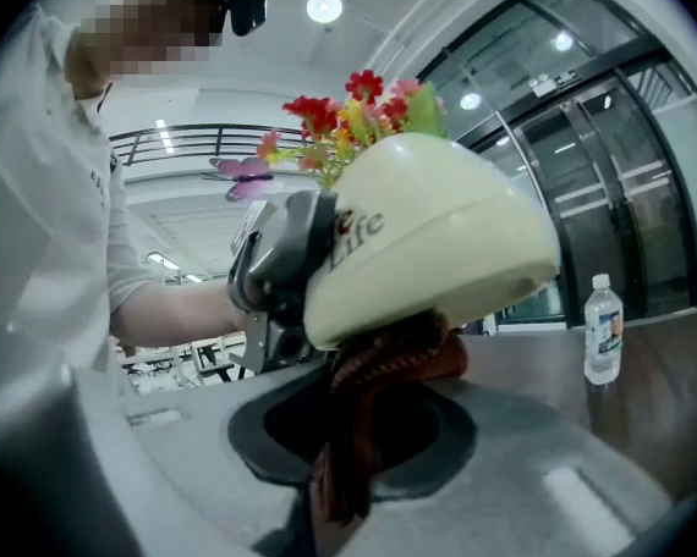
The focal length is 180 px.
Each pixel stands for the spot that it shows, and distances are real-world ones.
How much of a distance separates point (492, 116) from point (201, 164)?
365.1 centimetres

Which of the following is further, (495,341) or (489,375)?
(495,341)

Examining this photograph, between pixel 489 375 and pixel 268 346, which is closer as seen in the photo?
pixel 268 346

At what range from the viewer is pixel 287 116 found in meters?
2.447

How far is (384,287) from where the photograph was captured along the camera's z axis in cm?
8.5

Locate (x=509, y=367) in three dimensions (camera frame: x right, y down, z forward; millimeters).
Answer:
(401, 231, 350)

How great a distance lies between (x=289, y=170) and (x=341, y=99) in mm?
2486

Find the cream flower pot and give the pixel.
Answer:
(442,247)

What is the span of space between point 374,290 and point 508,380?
1.544 ft

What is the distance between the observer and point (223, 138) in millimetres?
1911

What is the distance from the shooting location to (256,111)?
2.168m

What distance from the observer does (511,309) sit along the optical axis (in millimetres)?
2169

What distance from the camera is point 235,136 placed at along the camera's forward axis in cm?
198.5

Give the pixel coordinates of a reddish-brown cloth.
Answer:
(354, 436)

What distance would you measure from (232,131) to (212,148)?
1.441 feet

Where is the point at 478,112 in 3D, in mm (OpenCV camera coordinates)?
(1814, -2311, 1664)

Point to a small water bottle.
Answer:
(601, 327)

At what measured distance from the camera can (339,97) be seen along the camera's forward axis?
276.1 centimetres

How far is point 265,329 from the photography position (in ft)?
0.438

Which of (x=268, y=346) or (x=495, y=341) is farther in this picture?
(x=495, y=341)
